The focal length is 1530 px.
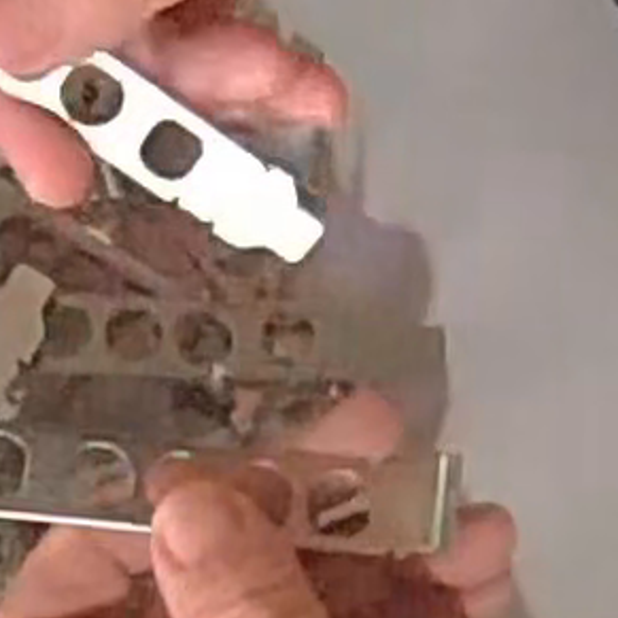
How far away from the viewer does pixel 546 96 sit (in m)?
0.386

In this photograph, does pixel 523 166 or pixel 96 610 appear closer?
pixel 96 610

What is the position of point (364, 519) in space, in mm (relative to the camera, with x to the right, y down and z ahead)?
(11, 40, 293)

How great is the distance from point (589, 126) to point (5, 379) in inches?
6.25

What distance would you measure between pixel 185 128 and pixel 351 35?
0.091 meters

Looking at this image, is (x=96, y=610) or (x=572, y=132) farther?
(x=572, y=132)

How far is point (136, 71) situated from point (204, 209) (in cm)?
3.2

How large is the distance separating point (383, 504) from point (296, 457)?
19mm

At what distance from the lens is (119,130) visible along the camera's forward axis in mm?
302

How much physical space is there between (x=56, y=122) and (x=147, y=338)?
0.209 ft

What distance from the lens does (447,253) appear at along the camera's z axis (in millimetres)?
370

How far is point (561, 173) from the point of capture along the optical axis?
1.247 ft

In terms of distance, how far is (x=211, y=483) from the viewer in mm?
283

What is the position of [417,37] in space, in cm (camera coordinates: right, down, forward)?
(2.7, -6.8, 38.5)

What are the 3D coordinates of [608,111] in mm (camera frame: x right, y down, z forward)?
(74, -49, 386)

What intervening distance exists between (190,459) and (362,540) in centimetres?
3.7

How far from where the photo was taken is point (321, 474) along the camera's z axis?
0.293 m

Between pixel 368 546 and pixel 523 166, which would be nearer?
pixel 368 546

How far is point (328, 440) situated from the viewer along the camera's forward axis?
0.294 metres

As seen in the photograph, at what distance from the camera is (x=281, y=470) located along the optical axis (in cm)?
29.1

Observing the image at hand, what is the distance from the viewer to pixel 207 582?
27.0 centimetres
